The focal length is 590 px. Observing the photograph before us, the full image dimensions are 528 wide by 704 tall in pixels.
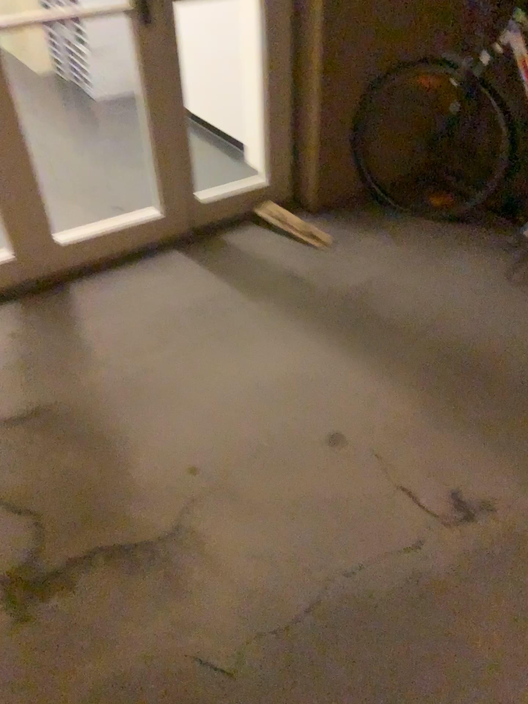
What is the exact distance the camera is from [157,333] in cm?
207

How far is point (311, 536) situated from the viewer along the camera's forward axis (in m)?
1.48

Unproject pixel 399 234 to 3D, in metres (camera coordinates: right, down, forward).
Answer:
(0.60, -0.49, 2.59)

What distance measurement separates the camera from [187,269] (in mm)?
2312

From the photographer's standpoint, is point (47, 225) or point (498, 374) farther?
point (47, 225)

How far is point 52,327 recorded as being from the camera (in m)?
2.18

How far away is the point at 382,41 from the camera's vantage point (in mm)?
2447

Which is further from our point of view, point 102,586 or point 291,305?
point 291,305

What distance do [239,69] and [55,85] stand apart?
1581 millimetres

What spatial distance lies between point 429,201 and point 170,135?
3.86 feet

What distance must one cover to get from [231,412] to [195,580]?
53 centimetres

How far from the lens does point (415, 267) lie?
7.84ft

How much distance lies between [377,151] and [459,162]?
2.03 feet

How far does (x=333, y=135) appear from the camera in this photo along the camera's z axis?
2.60 meters

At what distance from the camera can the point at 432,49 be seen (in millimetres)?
2555

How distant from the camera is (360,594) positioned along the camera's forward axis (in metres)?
1.36

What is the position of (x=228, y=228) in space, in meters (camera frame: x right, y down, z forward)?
(-0.16, -0.53, 2.66)

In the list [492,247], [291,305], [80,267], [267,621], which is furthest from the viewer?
[492,247]

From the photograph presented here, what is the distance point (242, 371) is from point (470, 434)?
732mm

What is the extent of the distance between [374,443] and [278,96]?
73.5 inches

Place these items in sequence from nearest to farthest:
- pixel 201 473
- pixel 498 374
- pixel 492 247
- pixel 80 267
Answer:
pixel 201 473 → pixel 498 374 → pixel 80 267 → pixel 492 247

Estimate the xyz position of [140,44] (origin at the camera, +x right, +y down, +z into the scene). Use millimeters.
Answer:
(-458, -1122, 2184)

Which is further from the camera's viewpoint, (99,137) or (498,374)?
(99,137)
